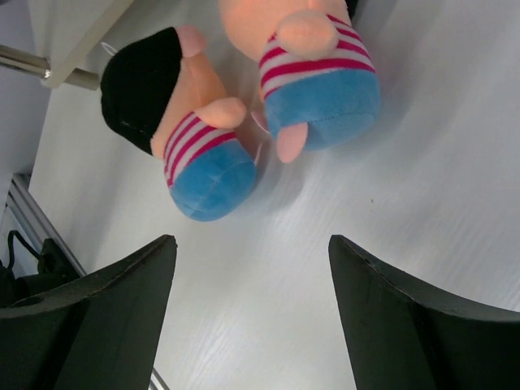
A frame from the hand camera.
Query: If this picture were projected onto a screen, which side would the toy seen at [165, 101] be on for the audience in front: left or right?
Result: Left
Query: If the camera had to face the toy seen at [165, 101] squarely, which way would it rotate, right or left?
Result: Left
